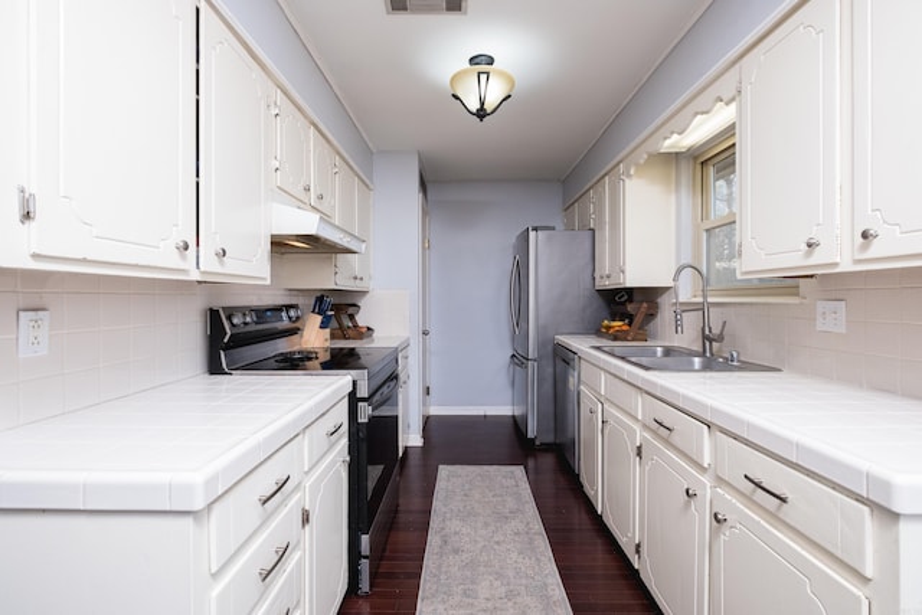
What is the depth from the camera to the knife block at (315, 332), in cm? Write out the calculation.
Opposite edges: (311, 312), (311, 348)
True size parallel to the image plane ≈ 22.0 cm
Size in the image = 348 - 312 = 36 px
Focal length ≈ 470 px
Depth = focal length * true size / size in the image = 470 * 22.0 / 36 = 287.2 cm
